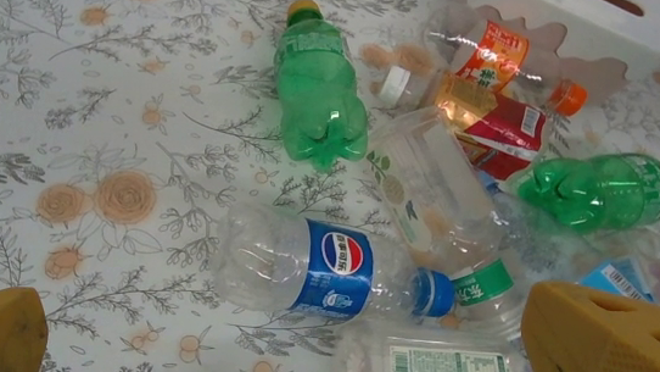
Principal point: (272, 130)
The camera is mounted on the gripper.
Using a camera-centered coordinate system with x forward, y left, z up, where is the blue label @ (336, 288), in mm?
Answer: (273, -36, -90)
